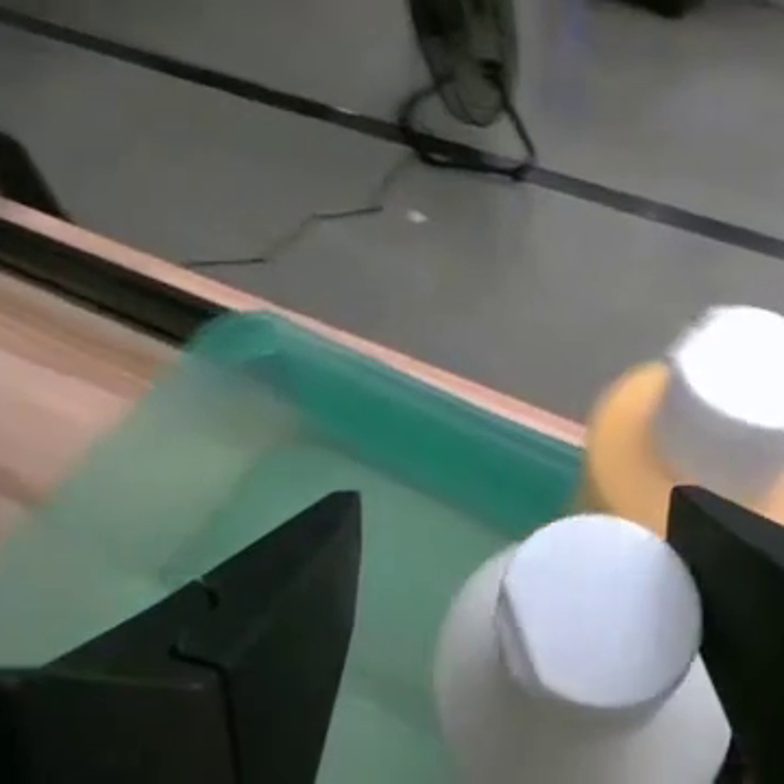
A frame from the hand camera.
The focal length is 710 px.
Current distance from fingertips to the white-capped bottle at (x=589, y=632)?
roughly 2.3 centimeters
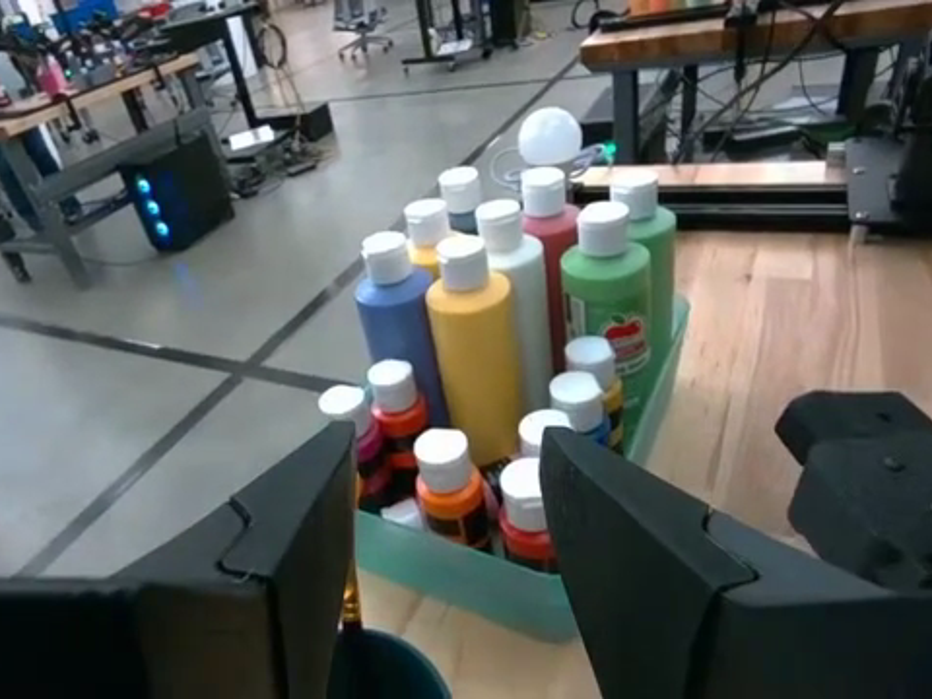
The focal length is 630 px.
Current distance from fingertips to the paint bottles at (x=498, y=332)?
roughly 25.1 centimeters
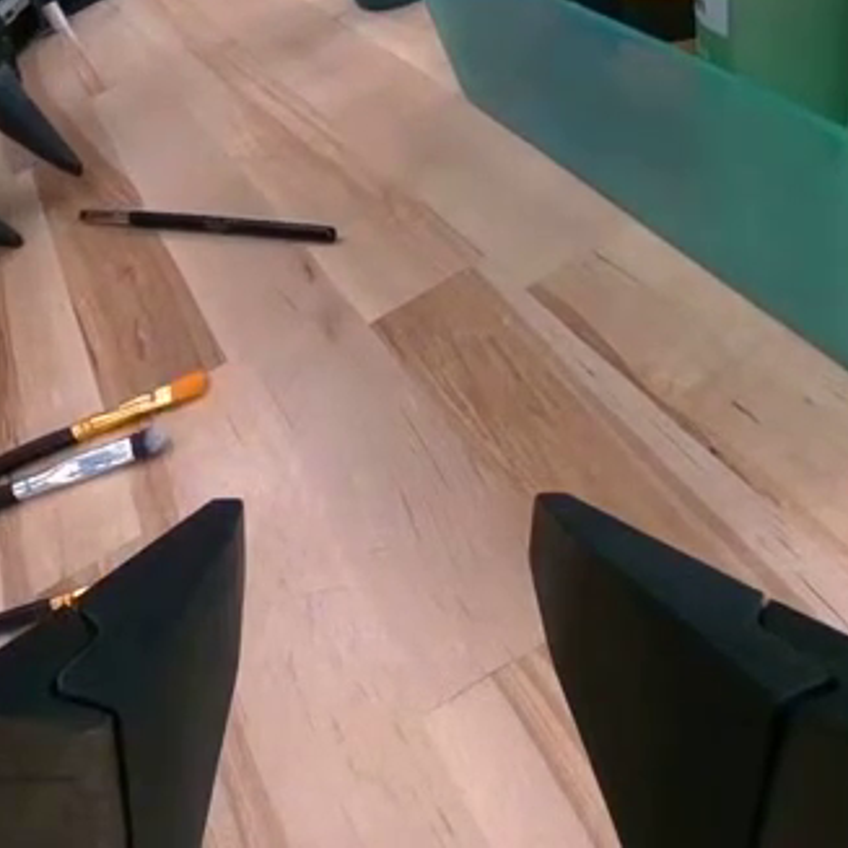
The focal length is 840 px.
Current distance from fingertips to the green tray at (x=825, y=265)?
roughly 13.0 centimeters
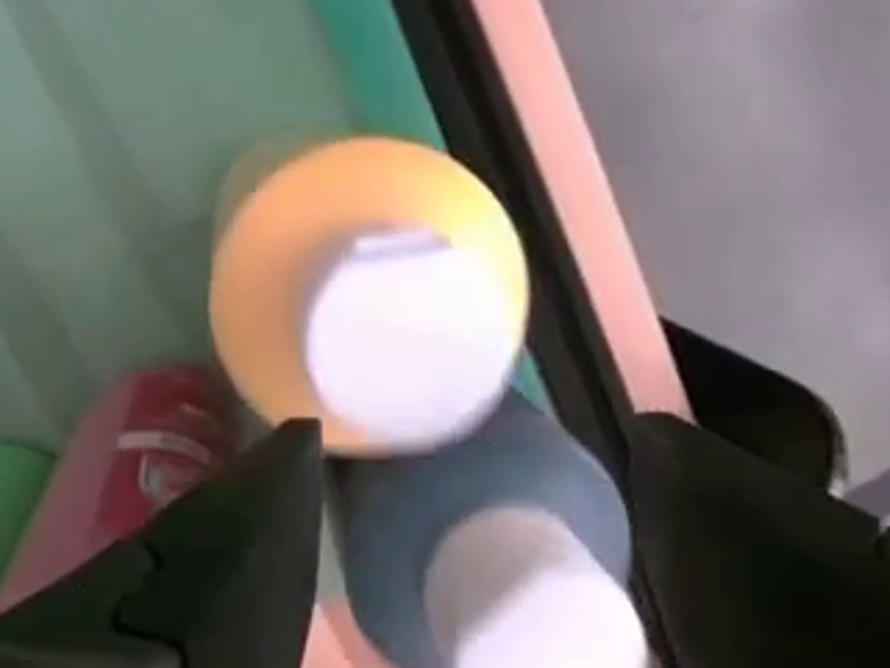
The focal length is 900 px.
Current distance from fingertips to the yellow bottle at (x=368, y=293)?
roughly 3.0 centimeters
